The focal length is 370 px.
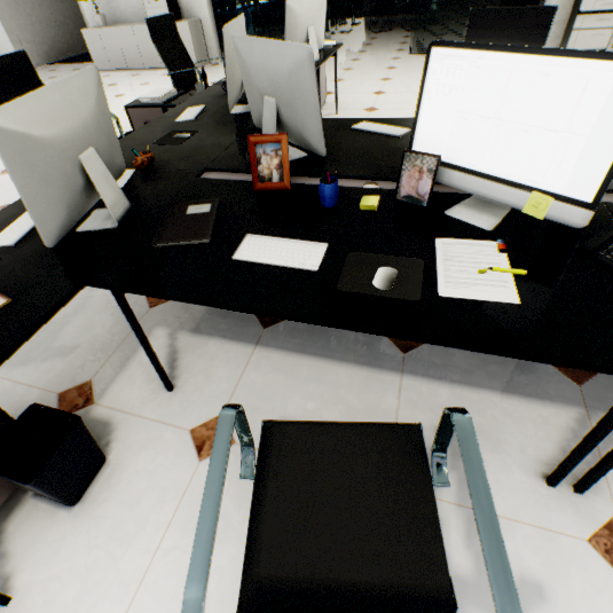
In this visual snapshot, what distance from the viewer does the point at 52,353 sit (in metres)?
2.00

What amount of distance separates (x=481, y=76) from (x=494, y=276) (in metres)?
0.63

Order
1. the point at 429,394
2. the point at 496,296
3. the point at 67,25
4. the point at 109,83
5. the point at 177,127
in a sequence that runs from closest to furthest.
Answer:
the point at 496,296, the point at 429,394, the point at 177,127, the point at 109,83, the point at 67,25

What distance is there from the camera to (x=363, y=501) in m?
0.97

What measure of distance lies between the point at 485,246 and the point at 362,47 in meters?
8.41

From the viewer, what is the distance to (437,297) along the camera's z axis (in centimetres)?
106

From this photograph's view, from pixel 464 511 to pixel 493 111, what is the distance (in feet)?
4.45

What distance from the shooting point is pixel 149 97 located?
317 centimetres

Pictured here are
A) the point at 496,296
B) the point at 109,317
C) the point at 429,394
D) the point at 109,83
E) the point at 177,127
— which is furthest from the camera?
the point at 109,83

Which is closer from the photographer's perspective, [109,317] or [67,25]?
[109,317]

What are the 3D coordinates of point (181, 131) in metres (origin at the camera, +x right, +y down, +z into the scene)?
(-0.80, -1.13, 2.28)

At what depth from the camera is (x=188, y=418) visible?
167 cm

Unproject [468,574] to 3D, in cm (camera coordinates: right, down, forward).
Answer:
(51, 85, 122)

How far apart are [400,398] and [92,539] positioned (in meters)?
1.32

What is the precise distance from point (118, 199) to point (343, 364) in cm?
125

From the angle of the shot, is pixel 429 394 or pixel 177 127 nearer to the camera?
pixel 429 394

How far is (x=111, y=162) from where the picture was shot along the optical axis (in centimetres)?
151

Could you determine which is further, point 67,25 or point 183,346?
point 67,25

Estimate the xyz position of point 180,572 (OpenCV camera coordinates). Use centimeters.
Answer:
(-43, 90, 127)

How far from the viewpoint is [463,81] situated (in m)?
1.18

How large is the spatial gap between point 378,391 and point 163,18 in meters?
4.56

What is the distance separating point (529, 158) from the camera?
114 cm

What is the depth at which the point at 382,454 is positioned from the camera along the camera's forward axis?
1.05 metres
